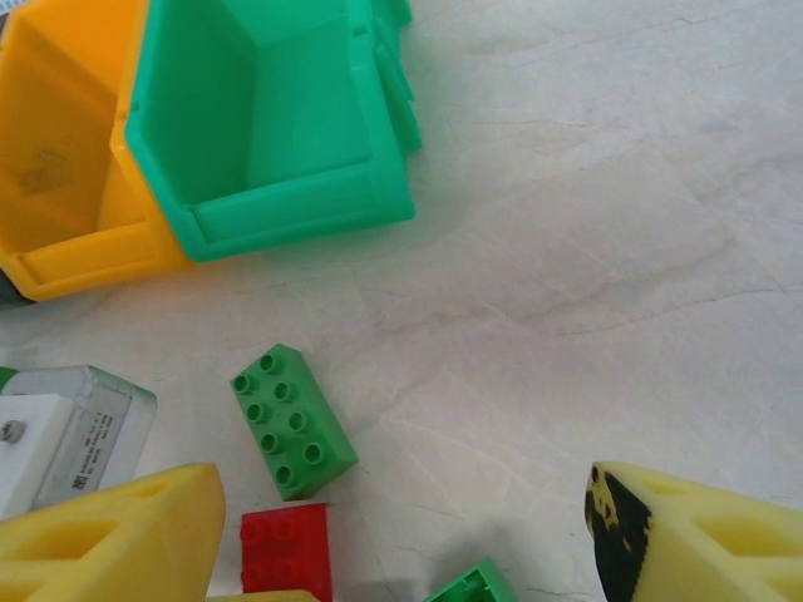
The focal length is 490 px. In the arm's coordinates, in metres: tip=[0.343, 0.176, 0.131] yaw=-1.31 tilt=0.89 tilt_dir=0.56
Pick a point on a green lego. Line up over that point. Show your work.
Green lego: pixel (299, 435)
Spot straight below the gripper: (503, 492)
Gap right in the picture ≈ -0.083 m
Gap up in the picture ≈ 0.024 m
Picture right, in the arm's axes = (cos(yaw), sin(yaw)) = (cos(-1.31), sin(-1.31)) = (0.258, -0.966)
Picture up, in the arm's axes = (-sin(yaw), cos(yaw)) = (0.966, 0.258)
Move = gap right × picture right + gap up × picture up = -0.083 × (0.258, -0.966) + 0.024 × (0.966, 0.258) = (0.002, 0.086) m
New position = tip + move = (0.343, 0.176) + (0.002, 0.086) = (0.345, 0.262) m
Length of the move = √(0.002² + 0.086²) = 0.086 m
Lined up before moving (within 0.02 m)? 0.086 ≥ 0.02, so no
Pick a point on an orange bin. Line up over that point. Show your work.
Orange bin: pixel (82, 220)
Spot straight below the gripper: (503, 492)
Gap right in the picture ≈ -0.256 m
Gap up in the picture ≈ 0.169 m
Picture right, in the arm's axes = (cos(yaw), sin(yaw)) = (cos(-1.31), sin(-1.31)) = (0.258, -0.966)
Picture up, in the arm's axes = (-sin(yaw), cos(yaw)) = (0.966, 0.258)
Move = gap right × picture right + gap up × picture up = -0.256 × (0.258, -0.966) + 0.169 × (0.966, 0.258) = (0.097, 0.291) m
New position = tip + move = (0.343, 0.176) + (0.097, 0.291) = (0.440, 0.467) m
Length of the move = √(0.097² + 0.291²) = 0.307 m
Lined up before moving (within 0.02 m)? 0.307 ≥ 0.02, so no
